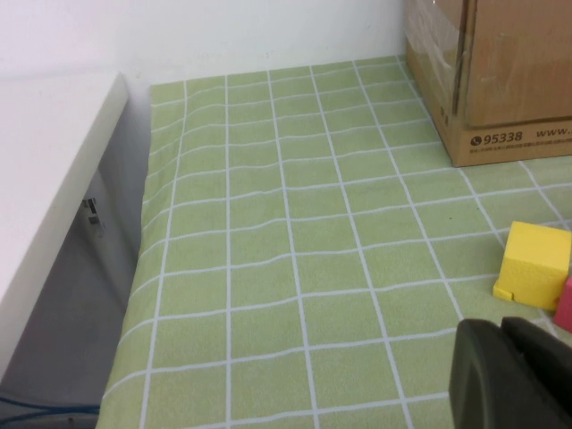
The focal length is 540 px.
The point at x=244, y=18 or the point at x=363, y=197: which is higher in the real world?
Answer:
the point at x=244, y=18
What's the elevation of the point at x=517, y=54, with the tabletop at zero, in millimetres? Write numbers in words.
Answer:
one hundred five millimetres
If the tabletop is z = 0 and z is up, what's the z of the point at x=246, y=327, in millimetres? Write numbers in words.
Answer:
zero millimetres
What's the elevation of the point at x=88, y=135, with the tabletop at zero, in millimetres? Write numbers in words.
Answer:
seventeen millimetres
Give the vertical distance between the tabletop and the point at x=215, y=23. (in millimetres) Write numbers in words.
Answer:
sixty-five millimetres
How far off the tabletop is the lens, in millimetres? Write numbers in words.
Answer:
two hundred eighty-five millimetres
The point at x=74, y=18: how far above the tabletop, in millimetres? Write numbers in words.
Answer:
eighty-eight millimetres
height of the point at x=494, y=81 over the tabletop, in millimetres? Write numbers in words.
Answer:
eighty-four millimetres
